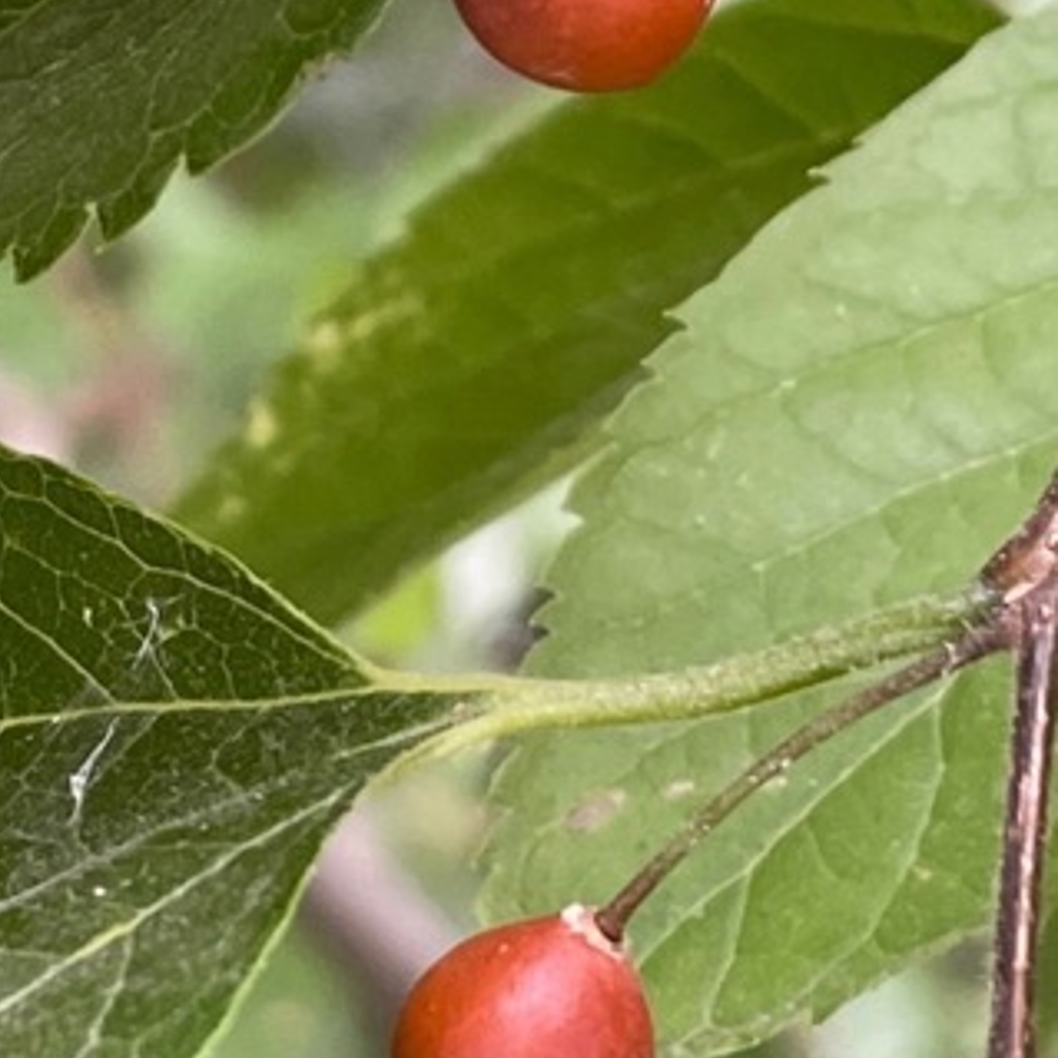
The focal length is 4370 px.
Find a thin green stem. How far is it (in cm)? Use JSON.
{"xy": [701, 681], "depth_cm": 12.1}
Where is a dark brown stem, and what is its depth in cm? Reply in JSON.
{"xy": [784, 764], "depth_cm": 11.9}
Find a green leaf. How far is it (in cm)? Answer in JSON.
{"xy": [552, 283], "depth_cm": 17.6}
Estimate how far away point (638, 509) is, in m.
0.145
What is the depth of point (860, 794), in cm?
14.1
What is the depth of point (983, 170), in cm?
14.5
